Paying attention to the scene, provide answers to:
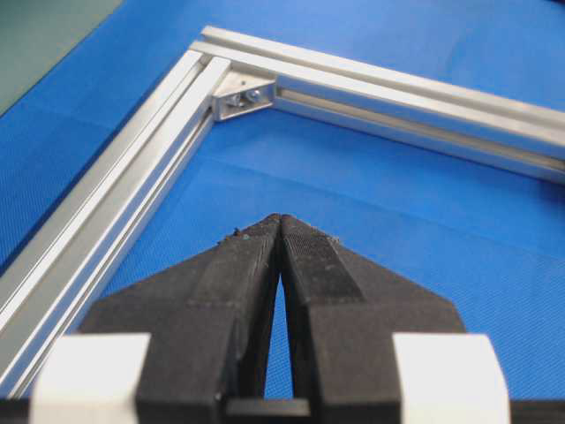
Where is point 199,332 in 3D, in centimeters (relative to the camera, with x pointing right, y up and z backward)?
(-0.9, -1.5, -6.9)

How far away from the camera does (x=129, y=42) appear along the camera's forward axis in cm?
39.3

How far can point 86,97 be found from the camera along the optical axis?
1.153 feet

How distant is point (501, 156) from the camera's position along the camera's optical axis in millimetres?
316

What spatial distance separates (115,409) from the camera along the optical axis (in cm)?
6.0

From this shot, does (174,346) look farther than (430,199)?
No

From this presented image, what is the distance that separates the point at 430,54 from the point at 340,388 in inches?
14.92

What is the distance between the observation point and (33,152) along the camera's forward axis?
0.318 m

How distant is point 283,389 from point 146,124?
156 mm

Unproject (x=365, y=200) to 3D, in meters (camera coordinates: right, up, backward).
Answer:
(0.050, 0.004, -0.304)

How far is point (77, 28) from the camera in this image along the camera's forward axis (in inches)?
15.71

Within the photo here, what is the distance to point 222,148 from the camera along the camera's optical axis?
326mm

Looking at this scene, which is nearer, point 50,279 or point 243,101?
point 50,279

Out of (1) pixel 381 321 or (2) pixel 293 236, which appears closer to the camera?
(1) pixel 381 321

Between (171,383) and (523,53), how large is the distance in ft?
1.372

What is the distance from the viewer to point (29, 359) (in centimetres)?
21.9

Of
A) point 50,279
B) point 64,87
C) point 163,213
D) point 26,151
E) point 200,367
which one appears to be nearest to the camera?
point 200,367

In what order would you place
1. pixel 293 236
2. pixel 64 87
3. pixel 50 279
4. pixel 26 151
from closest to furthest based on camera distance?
pixel 293 236, pixel 50 279, pixel 26 151, pixel 64 87

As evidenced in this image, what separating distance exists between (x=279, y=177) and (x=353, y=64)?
85 millimetres

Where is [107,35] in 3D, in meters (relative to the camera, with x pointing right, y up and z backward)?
(-0.117, 0.122, -0.397)

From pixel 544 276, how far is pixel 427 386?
0.247 meters

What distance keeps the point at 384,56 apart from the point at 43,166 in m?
0.238

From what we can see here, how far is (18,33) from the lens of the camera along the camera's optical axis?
0.391 m
